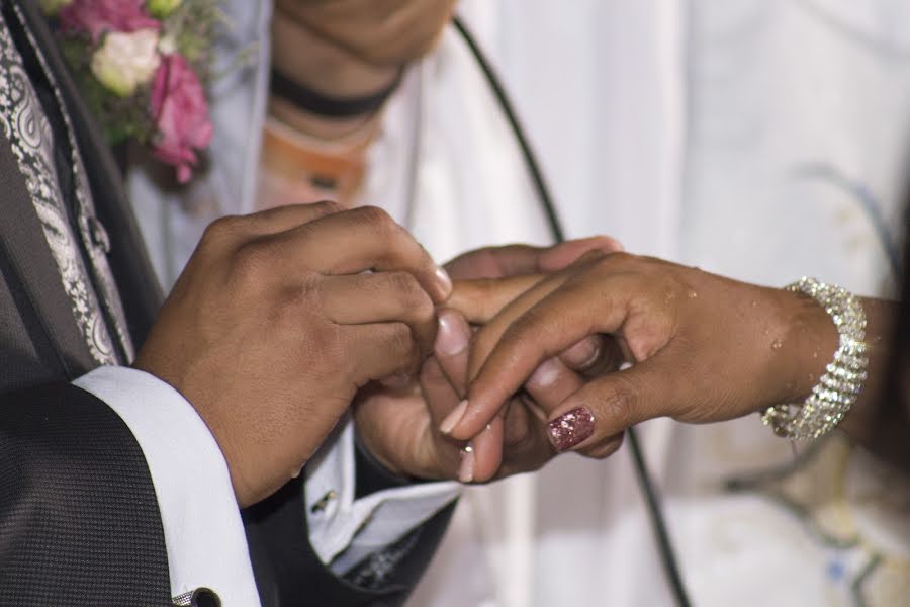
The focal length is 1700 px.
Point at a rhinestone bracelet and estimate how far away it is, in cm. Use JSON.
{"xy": [836, 371], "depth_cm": 70.9}
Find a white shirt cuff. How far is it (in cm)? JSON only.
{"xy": [363, 515], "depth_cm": 74.4}
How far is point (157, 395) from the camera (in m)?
0.604
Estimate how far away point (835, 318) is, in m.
0.719
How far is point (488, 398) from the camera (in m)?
0.673
